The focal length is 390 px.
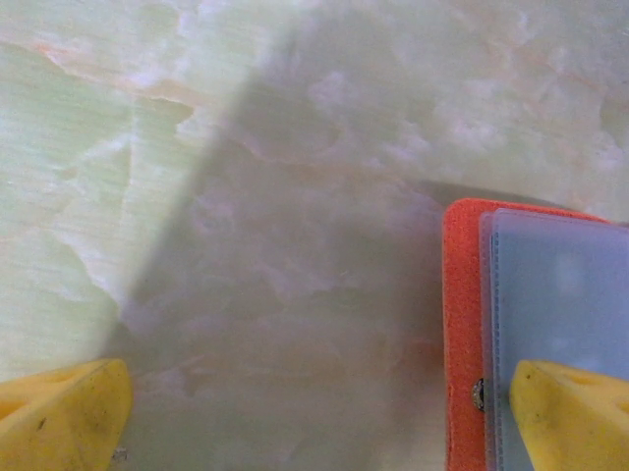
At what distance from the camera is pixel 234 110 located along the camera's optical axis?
113 millimetres

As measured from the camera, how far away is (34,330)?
0.093m

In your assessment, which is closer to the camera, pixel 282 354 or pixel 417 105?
pixel 282 354

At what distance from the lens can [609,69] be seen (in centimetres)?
14.9

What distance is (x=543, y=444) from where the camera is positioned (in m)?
0.083

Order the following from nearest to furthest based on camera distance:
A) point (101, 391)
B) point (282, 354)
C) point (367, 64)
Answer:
point (101, 391)
point (282, 354)
point (367, 64)

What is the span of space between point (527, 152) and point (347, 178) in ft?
0.220

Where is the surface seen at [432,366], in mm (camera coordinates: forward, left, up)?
(113, -35, -39)

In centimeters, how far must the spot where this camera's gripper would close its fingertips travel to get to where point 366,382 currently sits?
2.2

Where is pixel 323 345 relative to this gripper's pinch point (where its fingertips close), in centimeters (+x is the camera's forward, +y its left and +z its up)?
(1.2, -0.1, -0.1)

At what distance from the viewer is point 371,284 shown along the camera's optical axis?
113 mm

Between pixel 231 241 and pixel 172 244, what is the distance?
0.051ft

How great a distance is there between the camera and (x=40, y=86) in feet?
0.336

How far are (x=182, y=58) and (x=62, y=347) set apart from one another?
0.278ft

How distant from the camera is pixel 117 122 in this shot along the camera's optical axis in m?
0.105

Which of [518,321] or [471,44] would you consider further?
[471,44]

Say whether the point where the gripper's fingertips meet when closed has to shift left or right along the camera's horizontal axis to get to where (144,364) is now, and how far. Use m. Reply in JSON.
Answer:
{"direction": "left", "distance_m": 0.044}

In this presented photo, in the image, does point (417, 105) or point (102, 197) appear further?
point (417, 105)

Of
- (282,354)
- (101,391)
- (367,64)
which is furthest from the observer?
(367,64)

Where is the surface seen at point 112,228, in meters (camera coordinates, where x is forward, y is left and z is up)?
(0.101, 0.053, 0.002)

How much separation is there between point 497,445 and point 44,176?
0.136 m

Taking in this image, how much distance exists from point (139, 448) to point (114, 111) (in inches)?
3.48

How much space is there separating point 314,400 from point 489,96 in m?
0.116

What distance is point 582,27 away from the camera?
14.9 cm

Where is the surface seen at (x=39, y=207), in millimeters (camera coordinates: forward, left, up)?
(98, 70, 7)

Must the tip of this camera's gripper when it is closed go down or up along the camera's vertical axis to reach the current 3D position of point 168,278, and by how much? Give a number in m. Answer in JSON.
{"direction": "up", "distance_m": 0.018}

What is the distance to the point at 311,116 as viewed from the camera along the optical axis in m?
0.118
